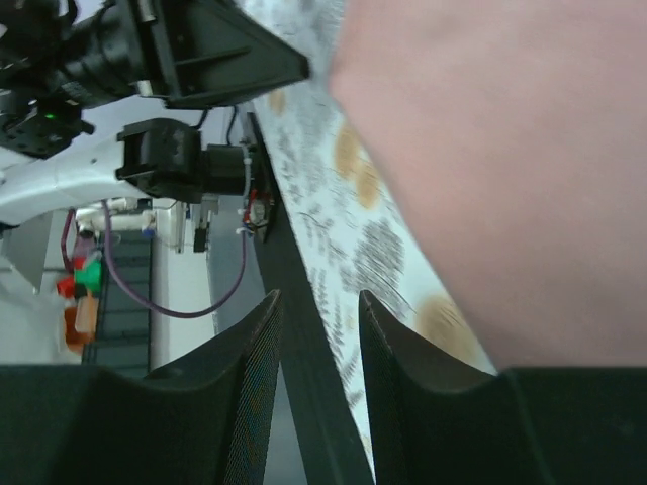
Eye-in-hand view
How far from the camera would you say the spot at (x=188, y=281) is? 263.0 cm
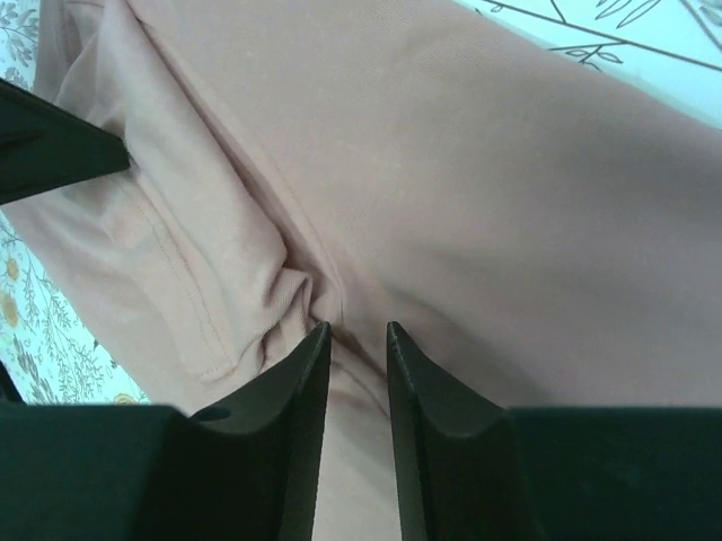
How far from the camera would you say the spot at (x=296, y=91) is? 16.9 cm
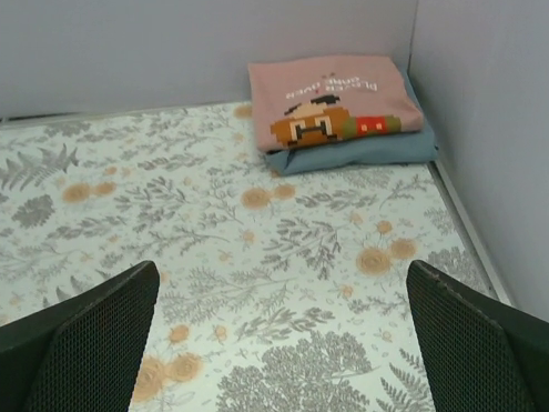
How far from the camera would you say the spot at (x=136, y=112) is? 75.7 cm
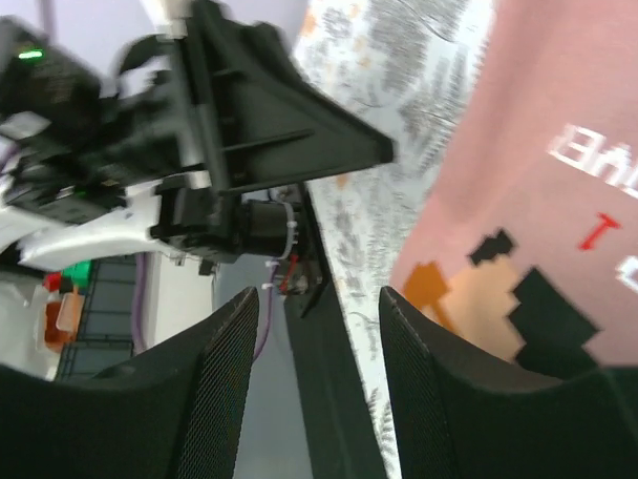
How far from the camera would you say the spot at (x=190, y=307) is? 261.6 cm
